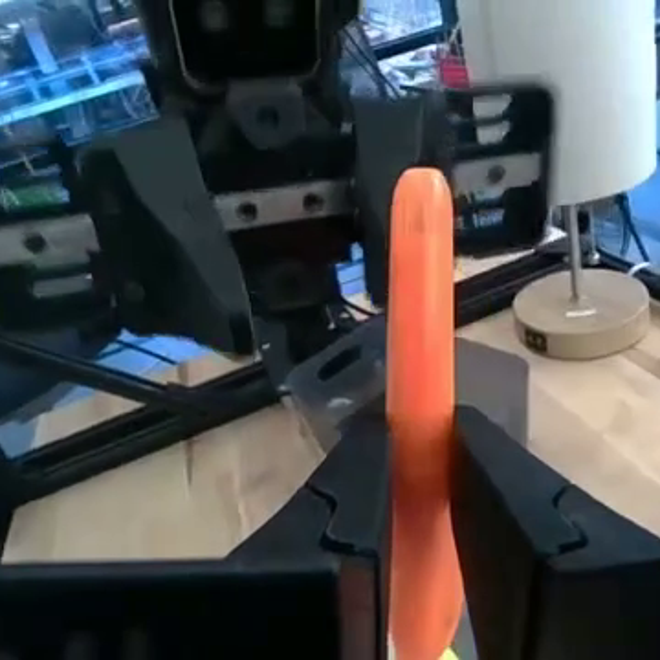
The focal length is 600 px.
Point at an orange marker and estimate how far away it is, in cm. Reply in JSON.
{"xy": [426, 574], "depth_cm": 9.7}
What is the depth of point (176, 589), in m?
0.035
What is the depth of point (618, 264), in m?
0.703
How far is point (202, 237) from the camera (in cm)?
12.4
